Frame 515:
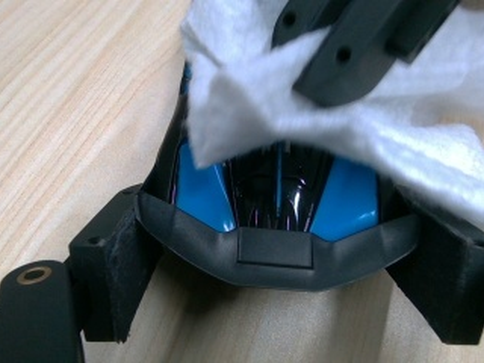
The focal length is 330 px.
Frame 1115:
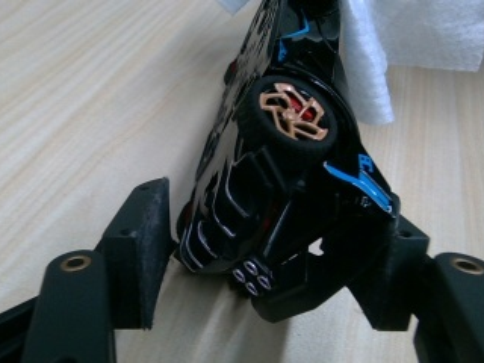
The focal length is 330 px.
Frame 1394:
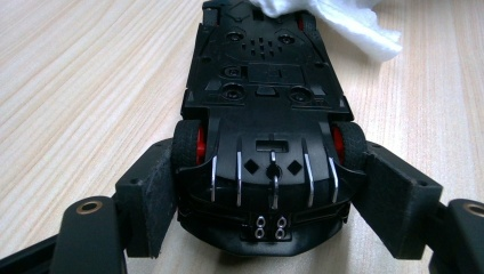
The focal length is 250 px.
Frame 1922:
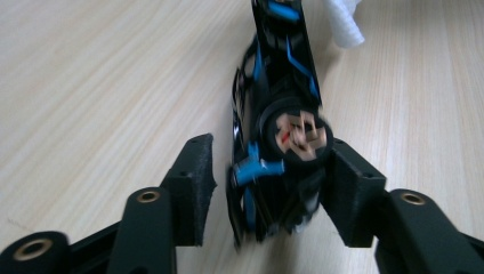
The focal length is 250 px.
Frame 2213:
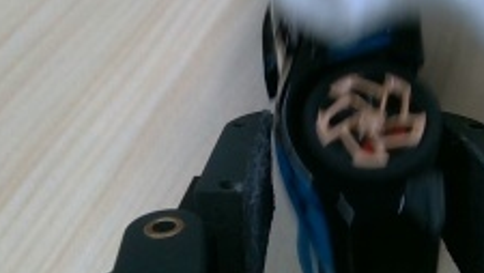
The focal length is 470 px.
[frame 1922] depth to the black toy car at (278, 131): 7.3 cm
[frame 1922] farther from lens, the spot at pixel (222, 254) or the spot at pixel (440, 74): The spot at pixel (440, 74)
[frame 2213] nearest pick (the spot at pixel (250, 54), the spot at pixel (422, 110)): The spot at pixel (422, 110)
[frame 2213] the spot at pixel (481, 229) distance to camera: 7.4 cm
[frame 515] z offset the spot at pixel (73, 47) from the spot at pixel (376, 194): 7.1 cm
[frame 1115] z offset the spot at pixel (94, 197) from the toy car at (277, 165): 6.0 cm
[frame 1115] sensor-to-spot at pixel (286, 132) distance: 6.5 cm
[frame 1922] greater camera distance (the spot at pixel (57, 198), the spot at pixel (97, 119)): The spot at pixel (97, 119)
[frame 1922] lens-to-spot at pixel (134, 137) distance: 16.4 cm
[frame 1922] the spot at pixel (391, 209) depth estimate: 6.1 cm
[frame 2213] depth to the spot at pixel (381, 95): 8.2 cm
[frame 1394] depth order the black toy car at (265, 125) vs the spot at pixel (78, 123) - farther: The spot at pixel (78, 123)
